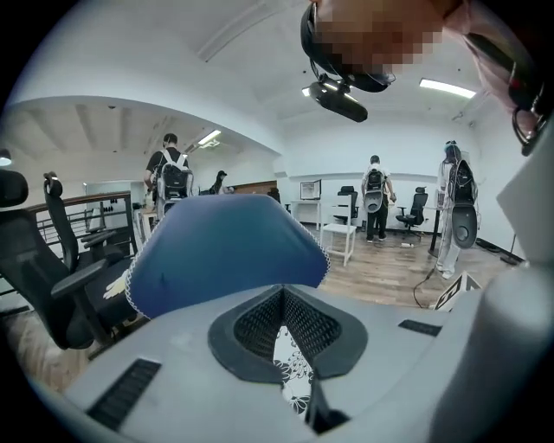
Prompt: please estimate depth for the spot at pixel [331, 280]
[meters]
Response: That's 1.19 m.

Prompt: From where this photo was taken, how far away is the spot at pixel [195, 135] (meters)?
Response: Depth: 3.49 m.

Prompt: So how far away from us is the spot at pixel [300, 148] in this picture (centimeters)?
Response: Roughly 333 cm.

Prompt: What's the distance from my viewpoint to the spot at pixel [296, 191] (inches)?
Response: About 149 in from the camera.

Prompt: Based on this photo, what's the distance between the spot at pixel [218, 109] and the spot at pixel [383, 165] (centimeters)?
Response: roughly 357 cm

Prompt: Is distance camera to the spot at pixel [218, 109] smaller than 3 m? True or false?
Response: true

